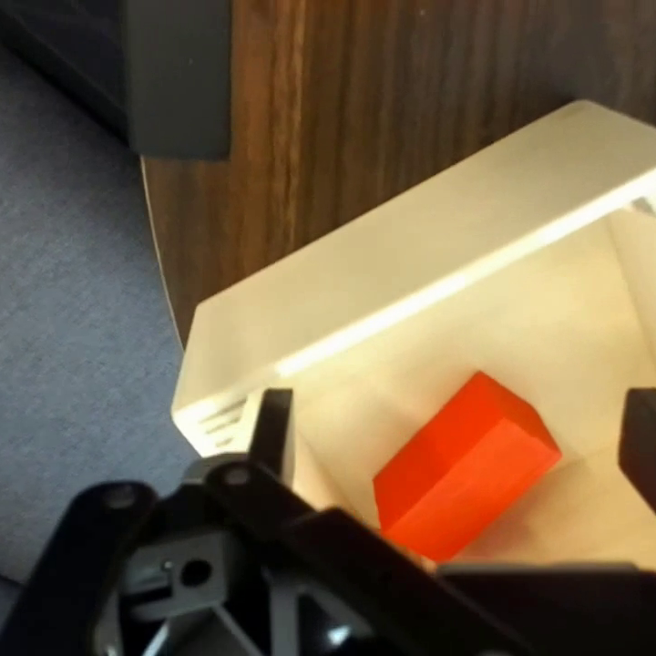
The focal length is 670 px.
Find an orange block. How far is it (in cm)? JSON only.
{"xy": [476, 456], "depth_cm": 21.0}
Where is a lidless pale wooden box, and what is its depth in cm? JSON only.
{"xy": [534, 271], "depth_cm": 21.6}
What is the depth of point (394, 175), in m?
0.198
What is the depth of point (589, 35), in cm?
18.4
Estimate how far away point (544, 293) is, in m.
0.220
